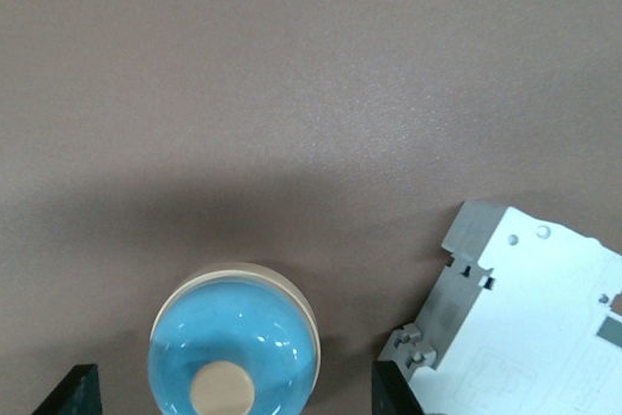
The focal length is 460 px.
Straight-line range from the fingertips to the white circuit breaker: 3.6 inches.
